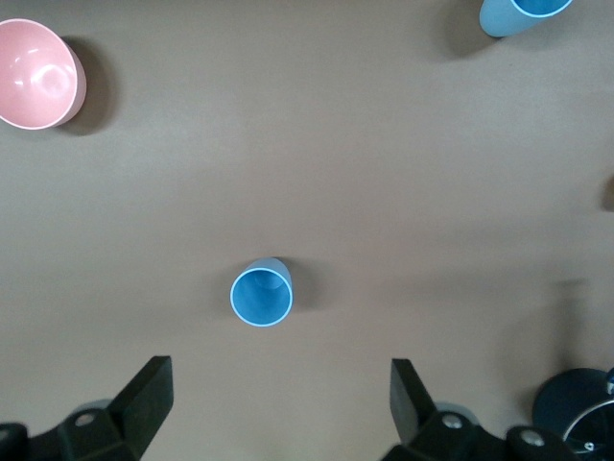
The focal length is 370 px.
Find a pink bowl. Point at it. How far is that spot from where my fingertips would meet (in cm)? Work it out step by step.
Where the fingertips would meet: at (284, 367), depth ≈ 16.4 cm
Pink bowl: at (41, 71), depth ≈ 52.3 cm
Forward = object depth − fingertip depth = 52.3 − 16.4 = 35.9 cm
Right of the fingertips ≈ -37.0 cm
Down from the fingertips ≈ -28.8 cm
Straight-line distance = √(forward² + right² + down²) = √(35.9² + (-37.0)² + (-28.8)²) = 59.1 cm
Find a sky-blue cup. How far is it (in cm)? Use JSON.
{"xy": [261, 292], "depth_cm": 55.1}
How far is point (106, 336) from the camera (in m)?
0.600
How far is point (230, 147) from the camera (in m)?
0.539
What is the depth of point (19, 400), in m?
0.626
